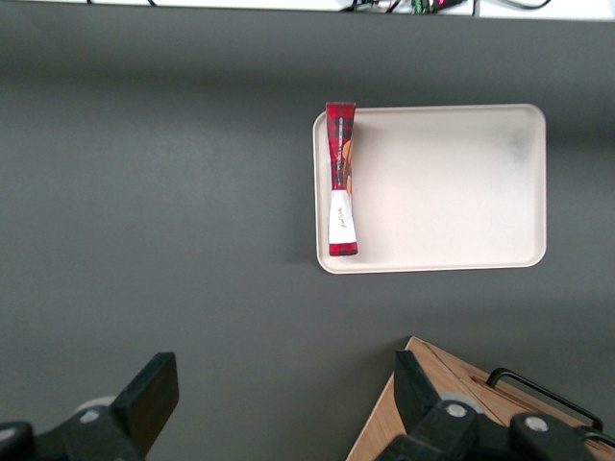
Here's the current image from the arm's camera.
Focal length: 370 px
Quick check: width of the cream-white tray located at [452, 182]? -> ~0.264 m
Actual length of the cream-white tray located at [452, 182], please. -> ~0.379 m
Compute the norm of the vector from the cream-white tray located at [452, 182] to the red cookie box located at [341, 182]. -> ~0.216 m
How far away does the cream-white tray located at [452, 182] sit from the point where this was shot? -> ~0.605 m
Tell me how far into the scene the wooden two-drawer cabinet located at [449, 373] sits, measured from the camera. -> ~0.468 m
